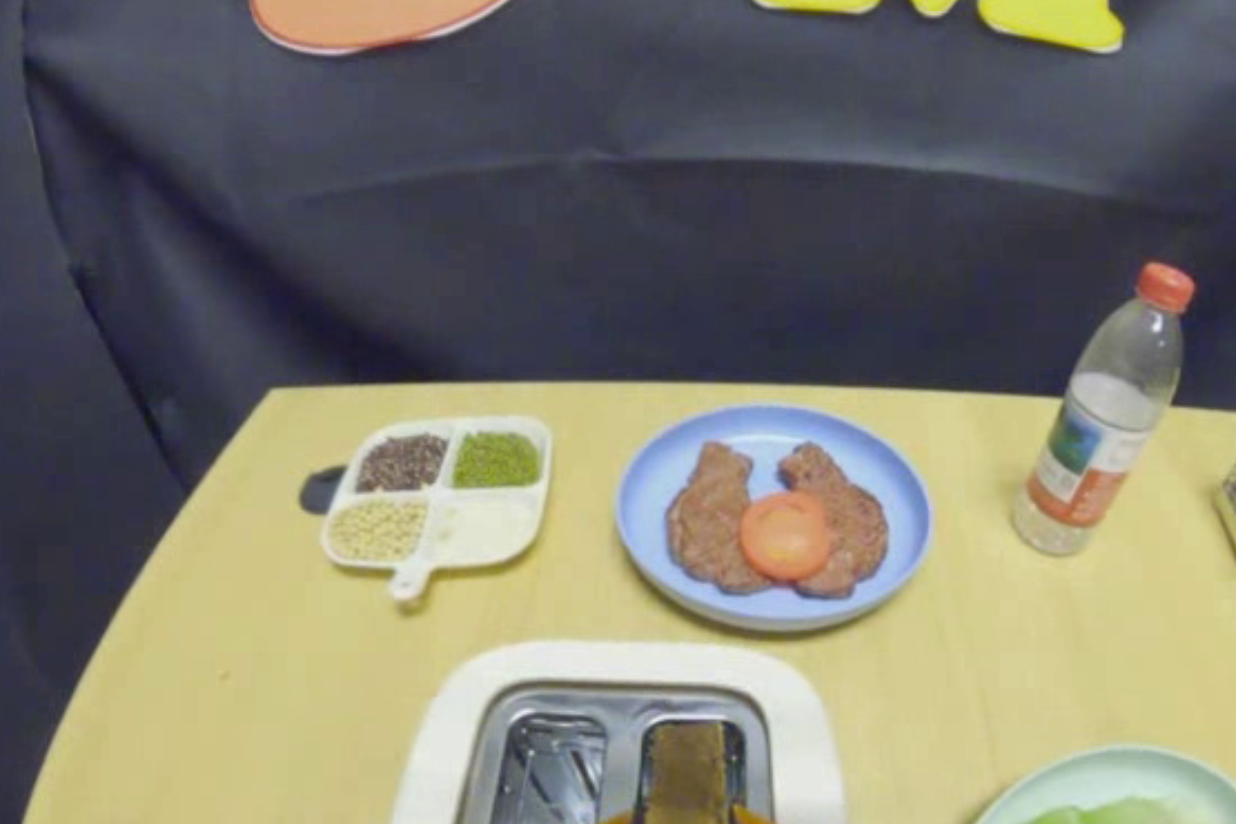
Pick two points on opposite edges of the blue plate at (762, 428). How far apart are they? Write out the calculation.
Real size ~ 20.7 cm
Edges: (618, 518), (932, 518)
Size in the image = 932 - 618 = 314 px
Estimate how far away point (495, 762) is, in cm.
18.4
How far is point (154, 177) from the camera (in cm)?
49.8
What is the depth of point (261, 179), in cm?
53.2
